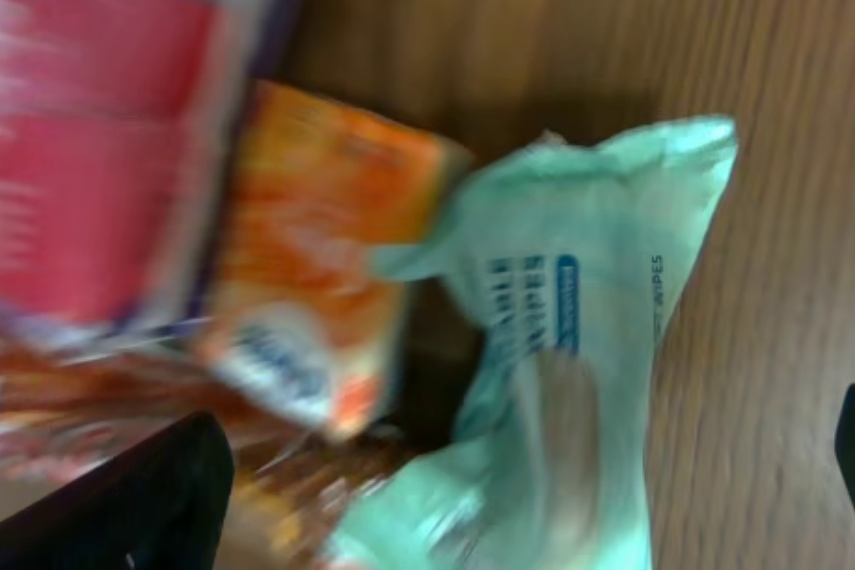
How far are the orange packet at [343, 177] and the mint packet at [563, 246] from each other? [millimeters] About 55 mm
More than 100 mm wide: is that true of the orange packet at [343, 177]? No
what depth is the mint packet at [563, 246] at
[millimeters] About 133 mm
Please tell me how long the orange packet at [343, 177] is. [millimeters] About 77 mm
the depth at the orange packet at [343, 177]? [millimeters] About 143 mm
